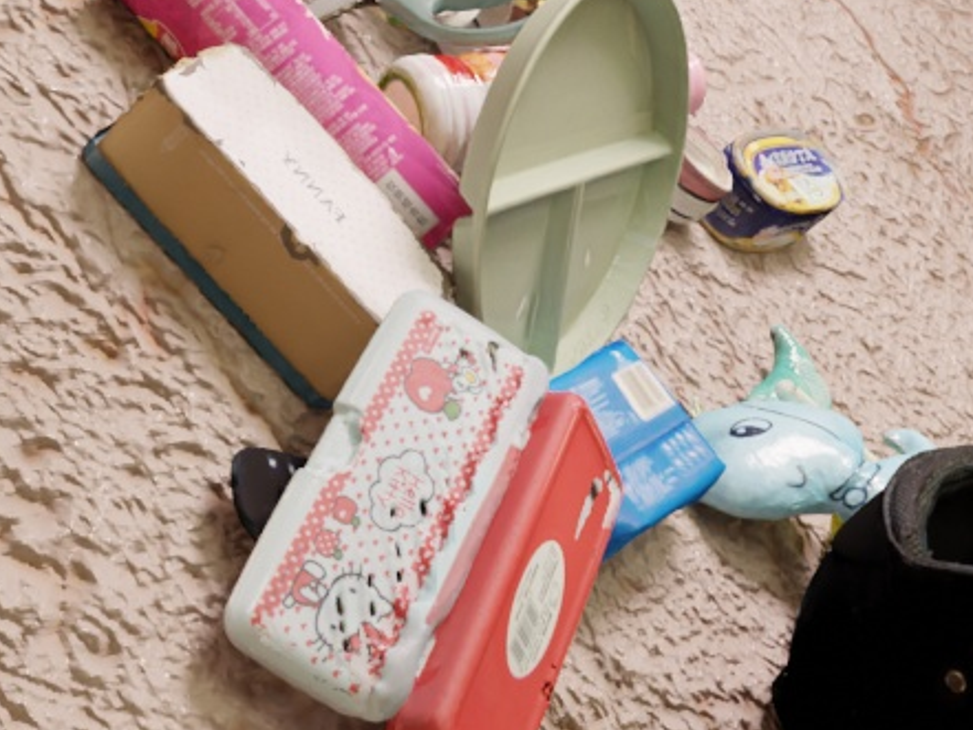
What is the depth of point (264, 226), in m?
0.913
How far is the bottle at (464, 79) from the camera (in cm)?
114.0
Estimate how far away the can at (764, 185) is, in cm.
139.6
